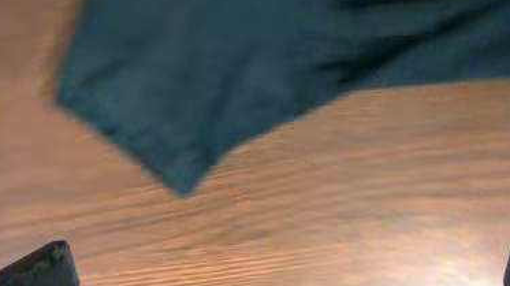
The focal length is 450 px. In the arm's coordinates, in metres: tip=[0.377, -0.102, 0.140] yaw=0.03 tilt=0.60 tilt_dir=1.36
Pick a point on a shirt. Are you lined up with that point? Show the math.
Shirt: at (172, 152)
Going straight down, the gripper lands at: (250, 202)
Error right in the image ≈ -0.042 m
Error up in the image ≈ 0.027 m
Image right, in the arm's axes = (cos(yaw), sin(yaw)) = (cos(0.03), sin(0.03)) = (1.000, 0.030)
Image up, in the arm's axes = (-sin(yaw), cos(yaw)) = (-0.030, 1.000)
Move = error right * image right + error up * image up = -0.042 * (1.000, 0.030) + 0.027 * (-0.030, 1.000) = (-0.043, 0.026) m
Goal = tip + move = (0.377, -0.102) + (-0.043, 0.026) = (0.334, -0.076) m
Distance to move = sqrt((-0.043)^2 + 0.026^2) = 0.050 m
Lined up (within 0.02 m)? 0.050 >= 0.02, so no
